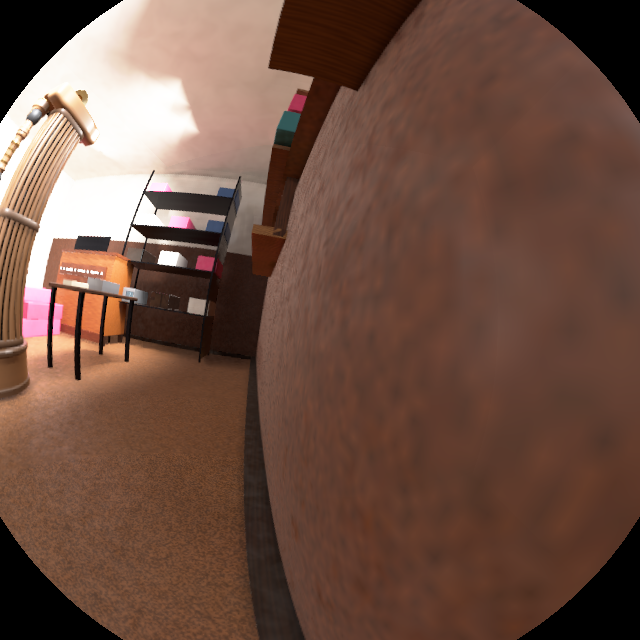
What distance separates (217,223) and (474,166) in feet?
10.78

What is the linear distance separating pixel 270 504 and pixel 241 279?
3451 mm

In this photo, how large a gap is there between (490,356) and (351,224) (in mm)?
242

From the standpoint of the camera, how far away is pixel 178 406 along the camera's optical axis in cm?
126.1

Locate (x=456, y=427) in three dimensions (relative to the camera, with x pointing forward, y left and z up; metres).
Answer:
(0.088, -0.067, -0.053)

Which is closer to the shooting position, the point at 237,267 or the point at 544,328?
the point at 544,328

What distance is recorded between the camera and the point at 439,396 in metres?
0.10

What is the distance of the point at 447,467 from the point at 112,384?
202.4cm

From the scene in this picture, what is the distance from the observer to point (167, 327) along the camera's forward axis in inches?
126.03

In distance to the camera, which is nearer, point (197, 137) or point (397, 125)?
point (397, 125)

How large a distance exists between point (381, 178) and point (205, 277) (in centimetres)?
344.6

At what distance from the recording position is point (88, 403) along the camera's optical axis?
0.79 meters

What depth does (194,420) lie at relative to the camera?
114.7 centimetres

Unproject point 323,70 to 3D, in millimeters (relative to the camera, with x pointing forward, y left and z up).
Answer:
(282, -8, 556)

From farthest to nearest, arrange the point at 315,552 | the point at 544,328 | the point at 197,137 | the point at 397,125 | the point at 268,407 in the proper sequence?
the point at 197,137, the point at 268,407, the point at 315,552, the point at 397,125, the point at 544,328

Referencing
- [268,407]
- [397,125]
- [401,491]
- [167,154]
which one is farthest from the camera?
[167,154]

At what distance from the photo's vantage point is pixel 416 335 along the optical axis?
13.3 cm

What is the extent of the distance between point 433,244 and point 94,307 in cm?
348.4

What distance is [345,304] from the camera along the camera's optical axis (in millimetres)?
256

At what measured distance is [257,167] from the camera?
3.11 m

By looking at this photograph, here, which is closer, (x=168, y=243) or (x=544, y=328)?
(x=544, y=328)

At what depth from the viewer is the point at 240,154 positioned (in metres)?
2.75

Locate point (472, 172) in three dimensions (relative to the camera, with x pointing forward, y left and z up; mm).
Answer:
(90, -88, 85)
